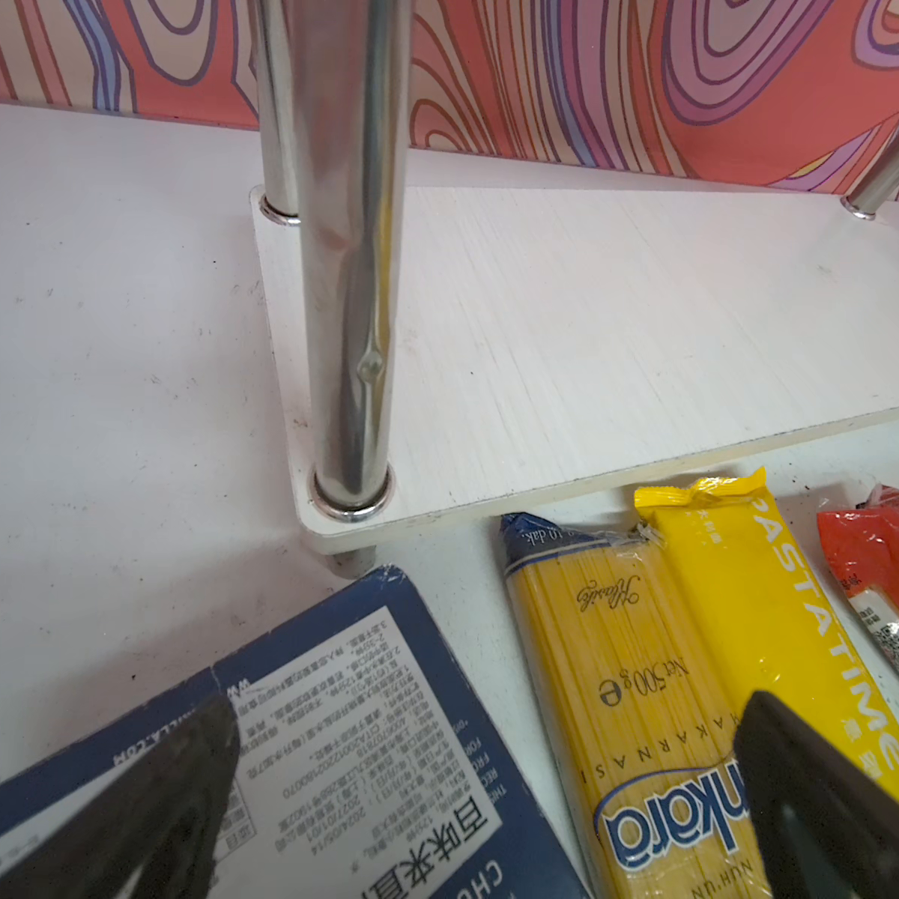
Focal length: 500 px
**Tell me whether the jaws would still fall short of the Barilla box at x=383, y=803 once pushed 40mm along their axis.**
nope

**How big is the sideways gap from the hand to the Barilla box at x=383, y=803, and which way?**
With respect to the gripper tips, the lateral displacement of the Barilla box at x=383, y=803 is 27mm to the left.

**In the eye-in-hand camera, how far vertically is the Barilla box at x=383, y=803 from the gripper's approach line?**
The vertical component of the Barilla box at x=383, y=803's offset from the gripper axis, in the wrist image, is 53mm down.

